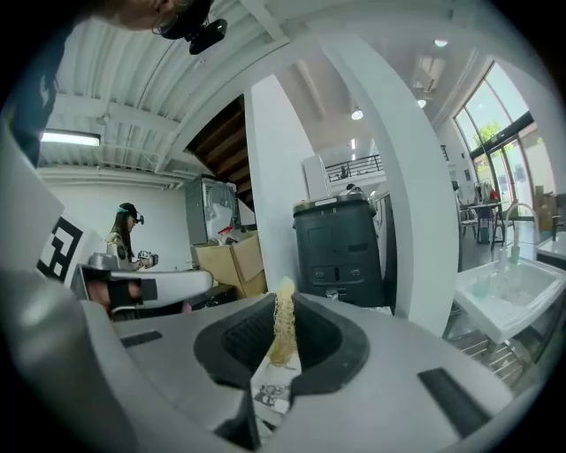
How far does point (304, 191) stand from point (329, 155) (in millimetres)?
4290

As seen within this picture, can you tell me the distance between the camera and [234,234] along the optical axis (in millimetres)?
1220

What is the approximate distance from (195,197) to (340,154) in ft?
18.15

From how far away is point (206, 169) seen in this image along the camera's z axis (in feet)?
8.62

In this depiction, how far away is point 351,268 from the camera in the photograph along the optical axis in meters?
0.76

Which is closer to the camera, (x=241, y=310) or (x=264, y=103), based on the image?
(x=241, y=310)

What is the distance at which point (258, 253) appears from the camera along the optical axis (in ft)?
3.13

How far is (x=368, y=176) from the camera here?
16.044 ft

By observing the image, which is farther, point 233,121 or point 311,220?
point 233,121

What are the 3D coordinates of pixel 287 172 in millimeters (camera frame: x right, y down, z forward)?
(40, -597, 1393)

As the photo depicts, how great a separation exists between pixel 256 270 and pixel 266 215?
394 mm

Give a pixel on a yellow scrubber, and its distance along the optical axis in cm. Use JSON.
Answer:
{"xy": [283, 333], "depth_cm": 9.6}

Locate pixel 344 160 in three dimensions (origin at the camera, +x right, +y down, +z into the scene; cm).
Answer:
(265.6, -296.9, 525.5)

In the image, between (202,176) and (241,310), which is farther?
(202,176)

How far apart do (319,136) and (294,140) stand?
136.17 inches

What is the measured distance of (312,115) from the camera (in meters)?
3.75

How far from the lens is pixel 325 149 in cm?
466.0

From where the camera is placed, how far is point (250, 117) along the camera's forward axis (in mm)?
961
